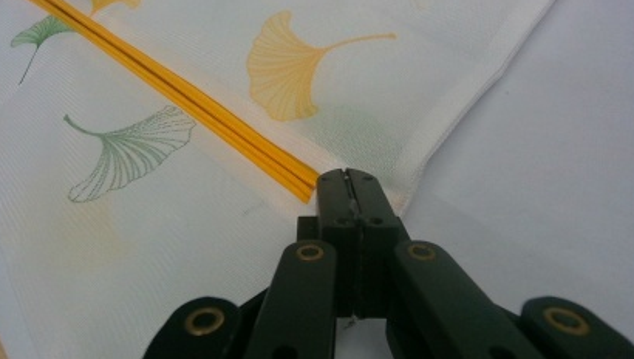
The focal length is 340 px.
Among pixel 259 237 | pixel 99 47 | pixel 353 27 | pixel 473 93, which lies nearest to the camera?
pixel 259 237

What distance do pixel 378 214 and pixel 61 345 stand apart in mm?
106

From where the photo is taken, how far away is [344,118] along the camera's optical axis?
0.122 metres

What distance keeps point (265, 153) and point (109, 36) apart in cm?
14.3

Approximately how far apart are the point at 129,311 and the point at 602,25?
0.188m

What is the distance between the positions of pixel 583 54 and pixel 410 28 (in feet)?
0.217

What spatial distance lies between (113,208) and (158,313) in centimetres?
5.5

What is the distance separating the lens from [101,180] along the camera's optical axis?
0.471 feet

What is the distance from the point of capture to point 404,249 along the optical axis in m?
0.070

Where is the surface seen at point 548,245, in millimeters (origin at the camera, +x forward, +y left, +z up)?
(106, -73, -21)

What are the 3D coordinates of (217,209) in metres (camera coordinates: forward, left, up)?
(0.116, 0.034, -0.010)

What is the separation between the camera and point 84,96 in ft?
0.579

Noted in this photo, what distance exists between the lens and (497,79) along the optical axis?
0.130 meters

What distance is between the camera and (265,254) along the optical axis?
0.101 m

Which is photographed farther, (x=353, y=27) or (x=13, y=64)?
(x=13, y=64)

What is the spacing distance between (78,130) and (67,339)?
105mm

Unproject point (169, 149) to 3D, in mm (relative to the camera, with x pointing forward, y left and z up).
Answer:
(141, 62, 13)

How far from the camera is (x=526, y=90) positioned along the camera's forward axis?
0.407ft

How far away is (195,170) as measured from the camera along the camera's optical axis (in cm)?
13.0

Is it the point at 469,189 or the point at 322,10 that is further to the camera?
the point at 322,10

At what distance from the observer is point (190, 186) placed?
0.126m

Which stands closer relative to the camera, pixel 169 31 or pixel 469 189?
pixel 469 189

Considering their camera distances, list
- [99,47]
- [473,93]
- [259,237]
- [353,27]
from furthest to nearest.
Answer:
[99,47] → [353,27] → [473,93] → [259,237]
